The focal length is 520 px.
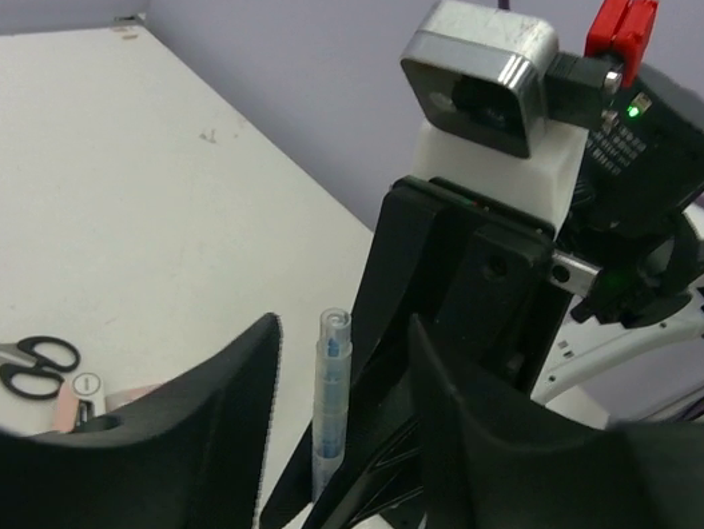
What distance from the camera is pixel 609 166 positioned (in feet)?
0.682

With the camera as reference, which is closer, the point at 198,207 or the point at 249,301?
the point at 249,301

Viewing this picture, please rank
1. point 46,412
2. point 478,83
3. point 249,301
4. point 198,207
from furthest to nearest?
point 198,207 → point 249,301 → point 46,412 → point 478,83

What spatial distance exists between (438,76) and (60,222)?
0.520 m

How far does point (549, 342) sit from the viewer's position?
0.616 ft

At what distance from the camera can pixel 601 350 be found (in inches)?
17.72

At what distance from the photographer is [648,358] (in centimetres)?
70.1

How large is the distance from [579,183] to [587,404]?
25.24 inches

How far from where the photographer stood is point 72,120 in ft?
2.141

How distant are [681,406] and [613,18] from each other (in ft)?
2.290

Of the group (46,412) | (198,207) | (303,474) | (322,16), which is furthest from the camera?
(322,16)

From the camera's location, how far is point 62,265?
0.521 meters

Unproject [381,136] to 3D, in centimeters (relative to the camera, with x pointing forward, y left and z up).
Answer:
(77.1, -4.4, 18.9)

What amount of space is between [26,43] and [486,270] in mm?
782

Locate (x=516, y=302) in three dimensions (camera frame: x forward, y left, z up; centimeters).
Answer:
(15.6, -5.0, -1.2)

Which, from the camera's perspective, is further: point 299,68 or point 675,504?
point 299,68

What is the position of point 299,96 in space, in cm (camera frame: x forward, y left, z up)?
(81.6, 8.1, 26.2)

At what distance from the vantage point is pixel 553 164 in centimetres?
16.3

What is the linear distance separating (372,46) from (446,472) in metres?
0.734

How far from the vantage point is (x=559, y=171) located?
163 mm

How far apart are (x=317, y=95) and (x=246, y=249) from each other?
0.956ft

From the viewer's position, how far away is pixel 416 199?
0.176 meters
